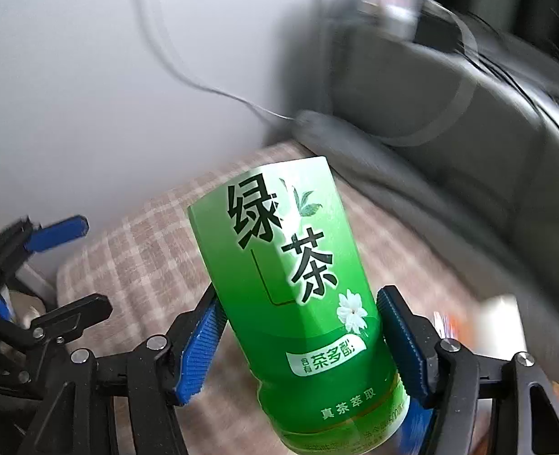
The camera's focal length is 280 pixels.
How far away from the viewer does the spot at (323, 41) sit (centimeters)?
about 35.2 cm
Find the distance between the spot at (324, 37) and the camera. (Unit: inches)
about 13.7 in
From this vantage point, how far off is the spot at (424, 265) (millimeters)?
about 294 mm
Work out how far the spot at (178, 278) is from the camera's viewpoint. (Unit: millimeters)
about 296 mm
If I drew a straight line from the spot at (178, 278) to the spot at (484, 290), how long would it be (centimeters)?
about 34.8 cm
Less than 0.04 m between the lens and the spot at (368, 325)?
no
